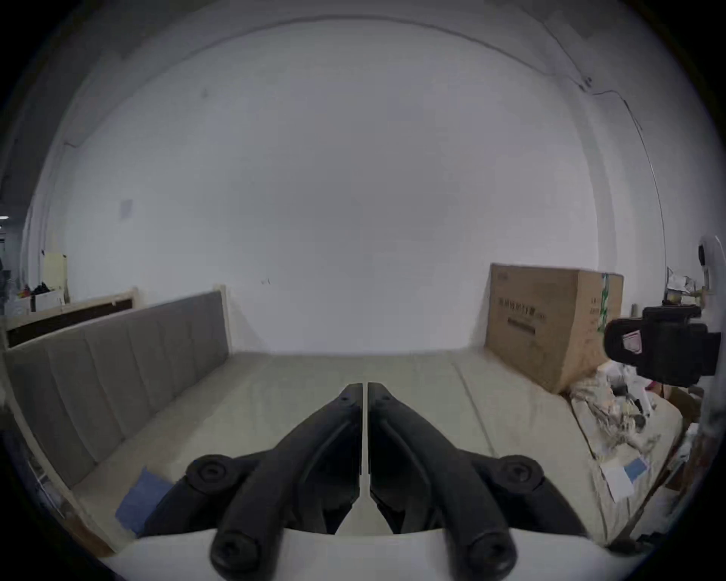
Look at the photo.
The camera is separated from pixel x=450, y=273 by 109 centimeters.
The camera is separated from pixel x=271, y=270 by 106 centimeters.
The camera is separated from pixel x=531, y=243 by 107 centimeters.
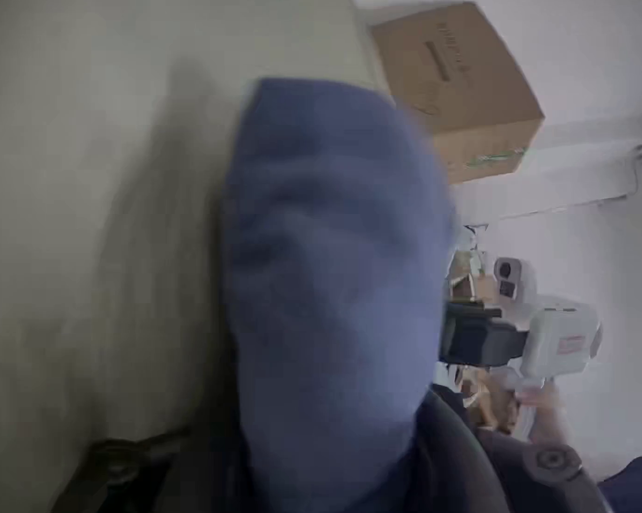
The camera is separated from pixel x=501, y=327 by 18 centimeters.
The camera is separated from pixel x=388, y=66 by 78 centimeters.
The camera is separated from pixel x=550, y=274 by 229 centimeters.
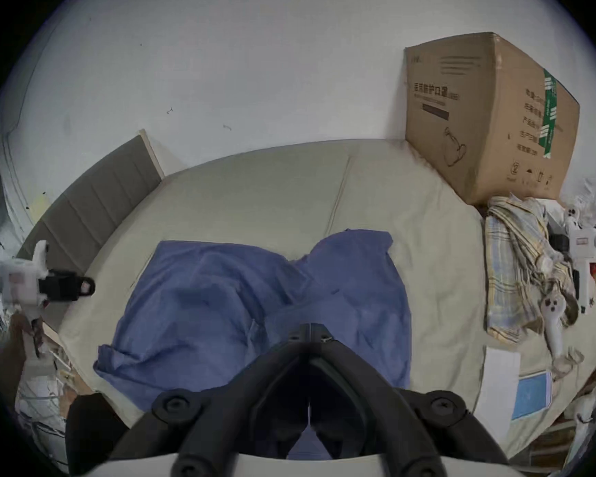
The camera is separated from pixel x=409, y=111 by 71 centimeters.
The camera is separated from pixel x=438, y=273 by 28 centimeters.
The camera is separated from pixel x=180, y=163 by 105 centimeters.
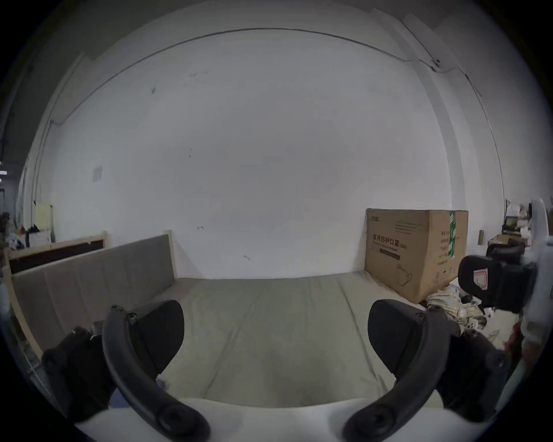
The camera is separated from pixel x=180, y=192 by 109 centimeters.
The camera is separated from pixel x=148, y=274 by 75 centimeters.
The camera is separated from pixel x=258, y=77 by 103 centimeters.
